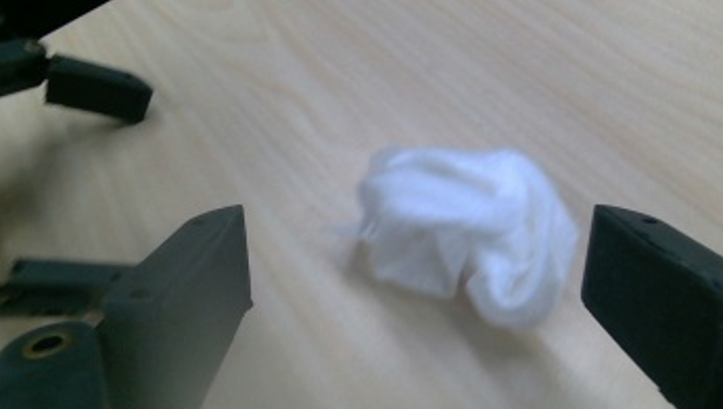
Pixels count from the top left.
Question: I need to know which is nearer the camera, the spot at pixel column 76, row 170 or the spot at pixel column 80, row 278.
[A] the spot at pixel column 76, row 170 [B] the spot at pixel column 80, row 278
Answer: [B] the spot at pixel column 80, row 278

Question: The spot at pixel column 151, row 332 and the spot at pixel column 320, row 15: which is further from the camera?
[A] the spot at pixel column 320, row 15 [B] the spot at pixel column 151, row 332
Answer: [A] the spot at pixel column 320, row 15

Question: I want to know how far the spot at pixel column 80, row 278 is from the spot at pixel column 320, row 15.
[A] 2.4 centimeters [B] 4.6 centimeters [C] 17.2 centimeters [D] 8.9 centimeters
Answer: [C] 17.2 centimeters

Question: Which one is more in the foreground, the spot at pixel column 634, row 245 or the spot at pixel column 433, row 280?
[A] the spot at pixel column 634, row 245 [B] the spot at pixel column 433, row 280
Answer: [A] the spot at pixel column 634, row 245

Question: Report the depth value at the spot at pixel column 295, row 63.
[A] 22.8 centimeters [B] 13.3 centimeters [C] 67.0 centimeters [D] 39.1 centimeters
Answer: [A] 22.8 centimeters

